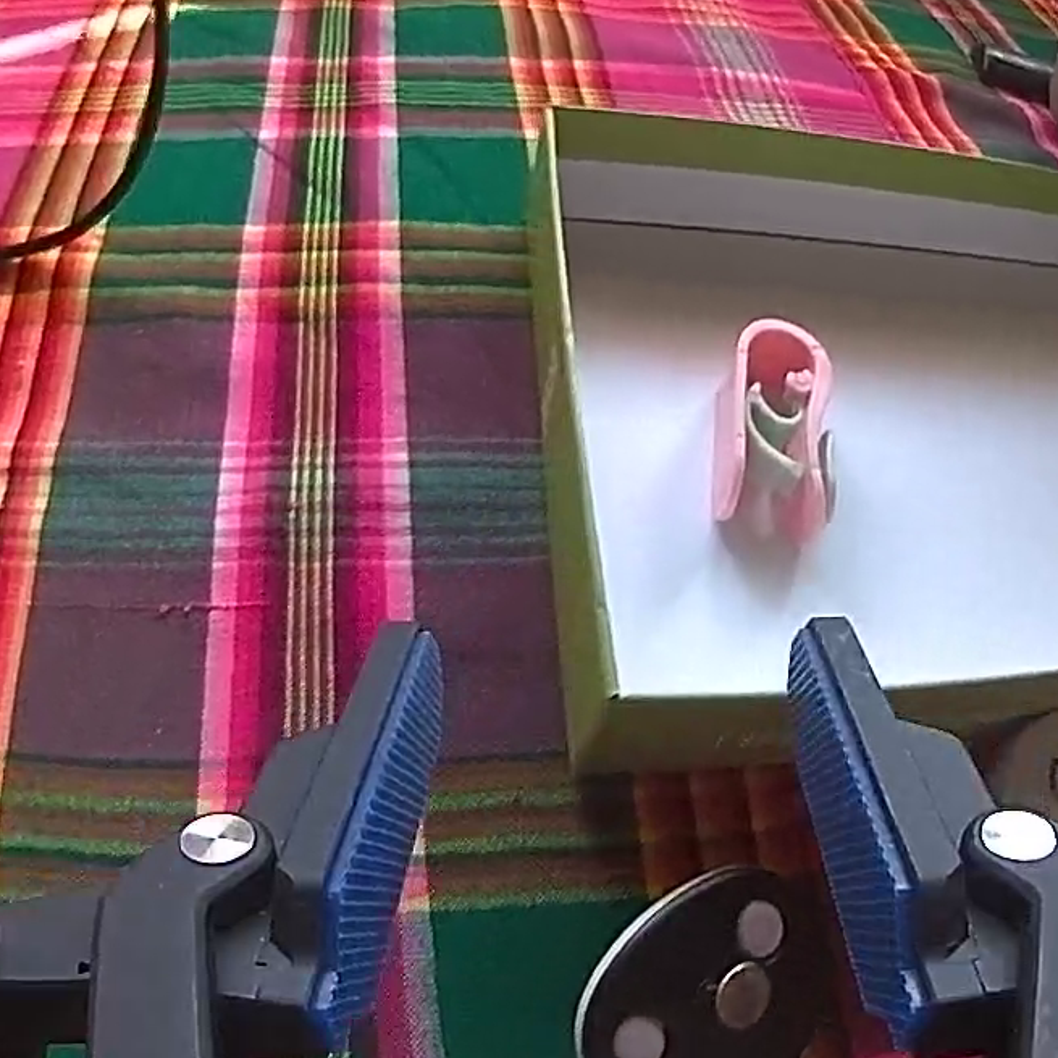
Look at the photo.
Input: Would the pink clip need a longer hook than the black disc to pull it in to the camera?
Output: yes
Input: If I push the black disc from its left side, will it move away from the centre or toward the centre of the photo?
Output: away from the centre
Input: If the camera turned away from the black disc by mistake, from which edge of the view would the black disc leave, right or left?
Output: right
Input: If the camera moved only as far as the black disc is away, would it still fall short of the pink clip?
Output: yes
